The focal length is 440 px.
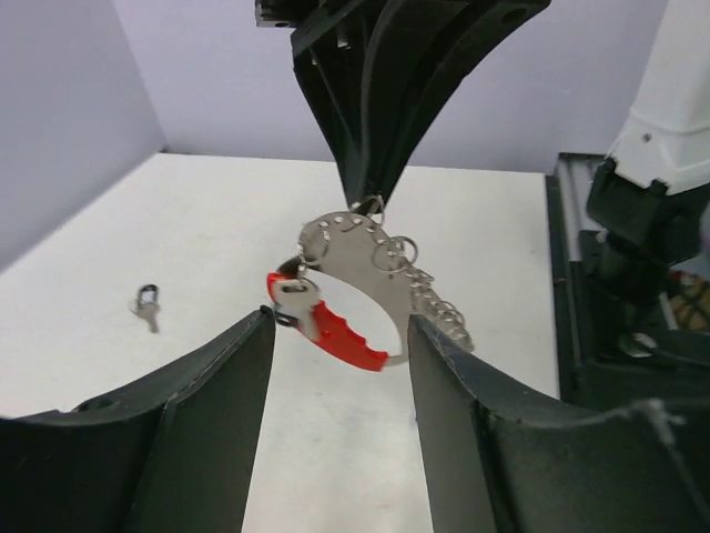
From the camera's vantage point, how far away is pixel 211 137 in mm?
842

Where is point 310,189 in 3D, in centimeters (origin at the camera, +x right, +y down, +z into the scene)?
(-6.6, -12.8, 68.1)

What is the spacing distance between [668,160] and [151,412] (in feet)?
1.285

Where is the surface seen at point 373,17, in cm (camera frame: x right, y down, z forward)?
(0.7, -8.6, 14.6)

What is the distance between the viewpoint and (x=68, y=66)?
0.650m

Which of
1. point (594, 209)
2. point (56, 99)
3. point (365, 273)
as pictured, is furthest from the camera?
point (56, 99)

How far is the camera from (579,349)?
0.412 meters

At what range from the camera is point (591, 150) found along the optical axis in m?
0.665

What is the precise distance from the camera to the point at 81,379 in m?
0.435

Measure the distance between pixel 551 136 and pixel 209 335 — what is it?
1.882 feet

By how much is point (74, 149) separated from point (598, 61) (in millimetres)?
783

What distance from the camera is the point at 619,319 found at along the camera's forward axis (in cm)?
42.4

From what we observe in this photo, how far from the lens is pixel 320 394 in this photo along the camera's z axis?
1.311 feet

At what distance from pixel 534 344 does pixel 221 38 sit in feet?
2.180

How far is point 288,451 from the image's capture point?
36.1cm

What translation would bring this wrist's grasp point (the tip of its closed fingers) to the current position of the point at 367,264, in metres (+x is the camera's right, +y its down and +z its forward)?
(0.013, -0.021, 0.074)

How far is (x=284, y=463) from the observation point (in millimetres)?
353

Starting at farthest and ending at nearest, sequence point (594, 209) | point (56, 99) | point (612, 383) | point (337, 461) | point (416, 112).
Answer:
point (56, 99), point (594, 209), point (612, 383), point (337, 461), point (416, 112)

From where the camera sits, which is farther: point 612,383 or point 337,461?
point 612,383

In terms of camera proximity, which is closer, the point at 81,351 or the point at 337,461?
the point at 337,461

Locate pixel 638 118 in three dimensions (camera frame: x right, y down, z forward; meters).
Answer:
(0.226, -0.121, 0.341)

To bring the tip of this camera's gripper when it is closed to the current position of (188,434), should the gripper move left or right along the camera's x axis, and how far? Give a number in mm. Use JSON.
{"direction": "left", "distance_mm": 24}

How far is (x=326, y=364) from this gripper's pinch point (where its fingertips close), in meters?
0.285

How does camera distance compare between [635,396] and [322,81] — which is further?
[635,396]

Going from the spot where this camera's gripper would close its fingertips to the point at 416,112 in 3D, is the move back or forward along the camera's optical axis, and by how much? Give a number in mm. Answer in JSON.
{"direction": "forward", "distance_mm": 22}

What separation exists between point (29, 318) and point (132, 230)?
181 millimetres

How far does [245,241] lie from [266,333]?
1.543 feet
